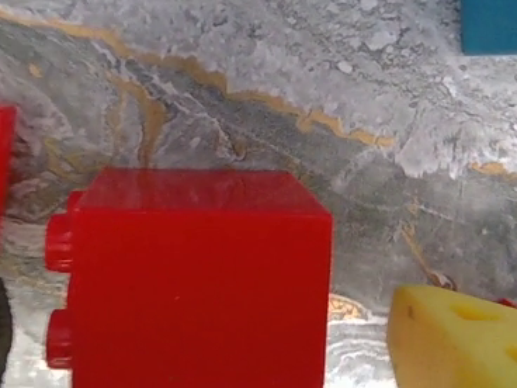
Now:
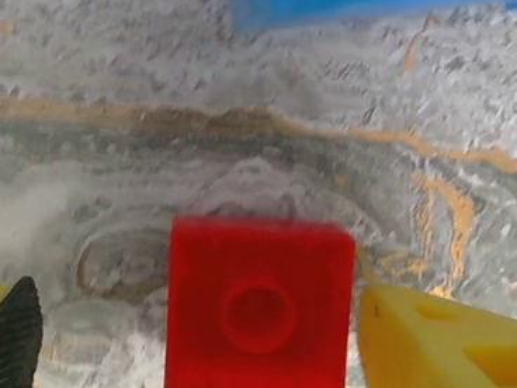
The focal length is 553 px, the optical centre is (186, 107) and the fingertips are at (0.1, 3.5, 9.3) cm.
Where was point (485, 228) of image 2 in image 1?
[174, 137]
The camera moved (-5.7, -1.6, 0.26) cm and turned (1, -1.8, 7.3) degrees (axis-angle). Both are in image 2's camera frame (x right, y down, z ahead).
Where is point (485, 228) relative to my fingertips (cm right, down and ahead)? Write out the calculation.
Same point in image 1: (174, 137)
Lens distortion: small
Corrected for the turn = (174, 137) rotated by (-1, 1.8, -7.3) degrees = (196, 147)
Disparity in x = 196 - 485 = -289 px
Pixels from centre = 196 - 186 = 10 px
Depth = (focal length * move right - pixels from centre * move ahead) / disparity = (553 * (-5.7) - 10 * 0.26) / (-289) = (-3152.1 - 2.6) / (-289) = -3154.7 / (-289) = 10.9 cm
Right of the camera = (x - centre x) * depth / focal length = (485 - 186) * 10.9 / 553 = 5.9 cm
Down from the camera = (y - centre y) * depth / focal length = (228 - 107) * 10.9 / 553 = 2.4 cm
Offset = (right, down, depth) - fingertips = (5.9, 2.4, 10.9) - (0.1, 3.5, 9.3) = (5.8, -1.1, 1.6) cm
If I closed now, would that point be between the fingertips? no
